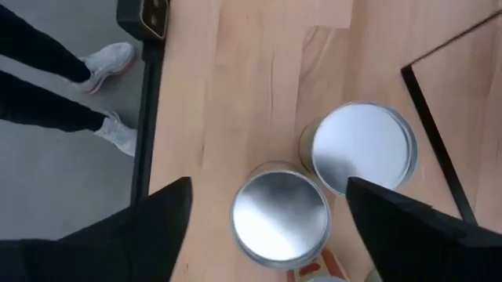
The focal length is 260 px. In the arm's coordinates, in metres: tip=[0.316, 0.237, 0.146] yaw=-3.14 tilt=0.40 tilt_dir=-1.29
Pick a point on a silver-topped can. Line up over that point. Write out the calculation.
Silver-topped can: at (280, 213)
Spot straight below the gripper: (275, 173)
Gap right in the picture ≈ 0.004 m
Gap up in the picture ≈ -0.026 m
Picture right, in the arm's axes = (cos(yaw), sin(yaw)) = (cos(-3.14), sin(-3.14)) = (-1.000, -0.002)
Picture up, in the arm's axes = (-sin(yaw), cos(yaw)) = (0.002, -1.000)
Move = gap right * picture right + gap up * picture up = 0.004 * (-1.000, -0.002) + (-0.026) * (0.002, -1.000) = (-0.004, 0.026) m
Goal = tip + move = (0.316, 0.237) + (-0.004, 0.026) = (0.312, 0.263) m
Length of the move = sqrt((-0.004)^2 + 0.026^2) = 0.026 m
Lined up before the move (within 0.02 m)? 0.026 >= 0.02, so no
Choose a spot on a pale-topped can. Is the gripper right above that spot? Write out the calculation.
Pale-topped can: at (362, 147)
Spot straight below the gripper: (275, 173)
Gap right in the picture ≈ 0.056 m
Gap up in the picture ≈ 0.017 m
Picture right, in the arm's axes = (cos(yaw), sin(yaw)) = (cos(-3.14), sin(-3.14)) = (-1.000, -0.002)
Picture up, in the arm's axes = (-sin(yaw), cos(yaw)) = (0.002, -1.000)
Move = gap right * picture right + gap up * picture up = 0.056 * (-1.000, -0.002) + 0.017 * (0.002, -1.000) = (-0.056, -0.017) m
Goal = tip + move = (0.316, 0.237) + (-0.056, -0.017) = (0.260, 0.220) m
Length of the move = sqrt((-0.056)^2 + (-0.017)^2) = 0.059 m
Lined up (within 0.02 m)? 0.059 >= 0.02, so no
